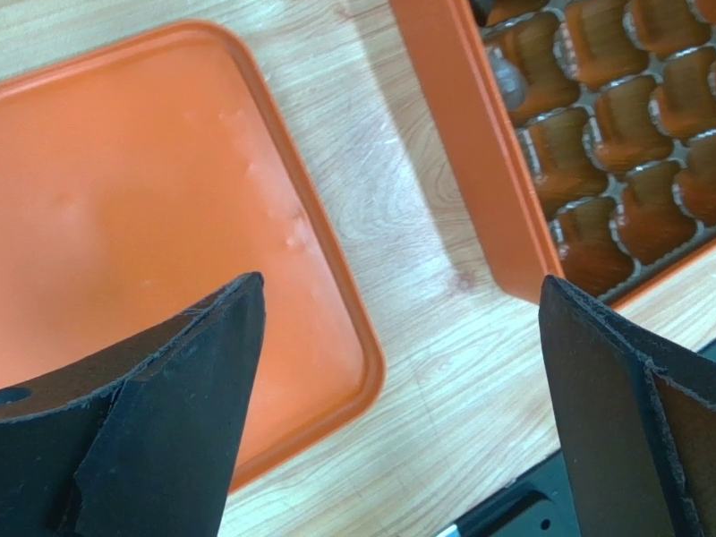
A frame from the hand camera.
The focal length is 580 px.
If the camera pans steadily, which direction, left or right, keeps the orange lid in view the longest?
left
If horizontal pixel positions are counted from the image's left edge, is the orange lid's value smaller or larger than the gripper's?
smaller
